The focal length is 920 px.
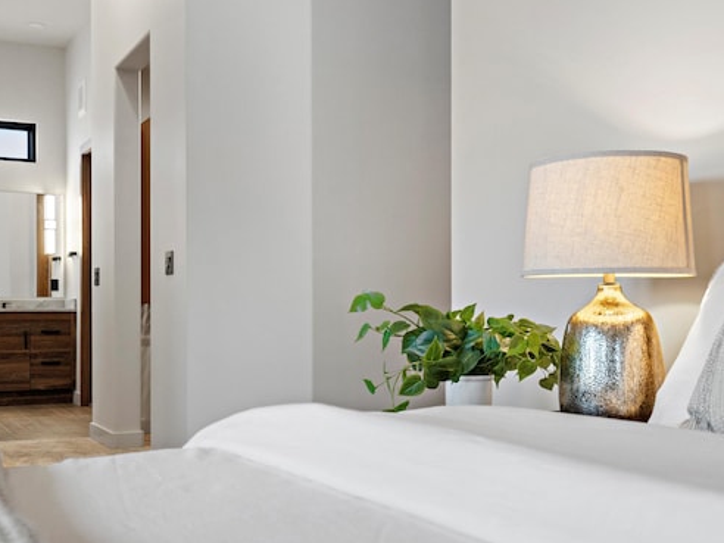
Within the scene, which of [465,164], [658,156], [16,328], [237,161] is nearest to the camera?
[658,156]

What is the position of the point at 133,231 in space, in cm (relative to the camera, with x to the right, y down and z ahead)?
(-121, -21, 489)

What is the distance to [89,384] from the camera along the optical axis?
7302 millimetres

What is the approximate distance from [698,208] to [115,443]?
3616mm

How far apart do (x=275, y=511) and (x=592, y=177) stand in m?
1.25

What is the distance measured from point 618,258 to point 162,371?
241 cm

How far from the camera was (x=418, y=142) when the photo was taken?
12.8 ft

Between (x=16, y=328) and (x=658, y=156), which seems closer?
(x=658, y=156)

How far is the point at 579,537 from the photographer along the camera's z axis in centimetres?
76

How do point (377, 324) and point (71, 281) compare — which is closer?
point (377, 324)

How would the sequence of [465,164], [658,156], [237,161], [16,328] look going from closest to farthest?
[658,156], [465,164], [237,161], [16,328]

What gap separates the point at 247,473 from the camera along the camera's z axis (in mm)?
1134

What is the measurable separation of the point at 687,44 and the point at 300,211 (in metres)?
1.85

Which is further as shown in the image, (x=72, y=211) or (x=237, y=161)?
(x=72, y=211)

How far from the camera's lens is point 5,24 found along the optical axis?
7270mm

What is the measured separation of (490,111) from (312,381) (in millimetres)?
1368

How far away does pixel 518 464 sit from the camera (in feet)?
2.90

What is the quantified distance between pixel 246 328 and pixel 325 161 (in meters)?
0.74

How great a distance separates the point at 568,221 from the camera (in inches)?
77.8

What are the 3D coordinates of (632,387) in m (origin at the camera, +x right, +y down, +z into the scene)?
(0.57, 0.24, 1.90)

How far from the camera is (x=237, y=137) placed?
3.68m

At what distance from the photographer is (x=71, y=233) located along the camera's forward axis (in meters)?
7.61

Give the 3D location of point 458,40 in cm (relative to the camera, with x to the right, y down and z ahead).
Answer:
(32, -77, 304)
